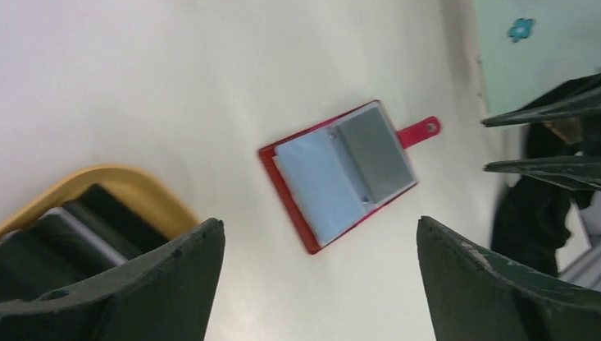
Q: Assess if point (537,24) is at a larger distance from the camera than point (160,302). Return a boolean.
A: true
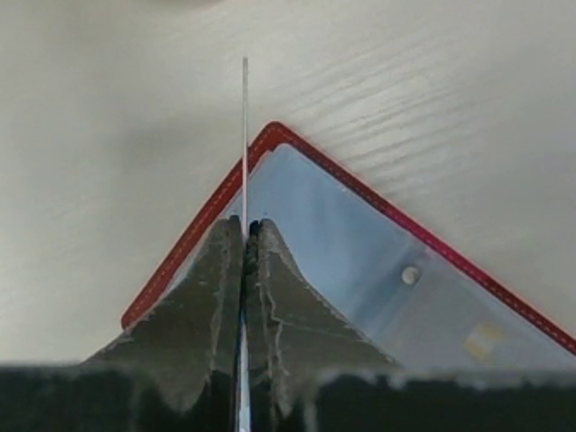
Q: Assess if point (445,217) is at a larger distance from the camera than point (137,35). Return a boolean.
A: false
